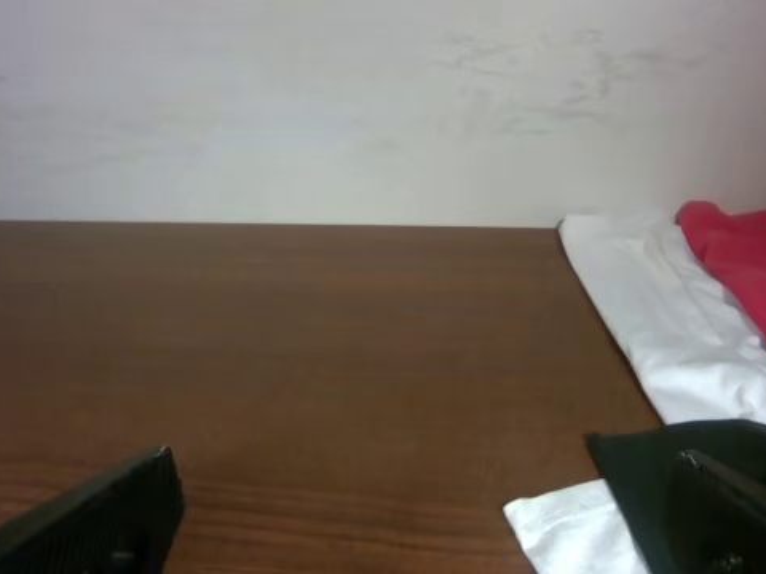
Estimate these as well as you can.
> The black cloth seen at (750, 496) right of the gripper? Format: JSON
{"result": true}
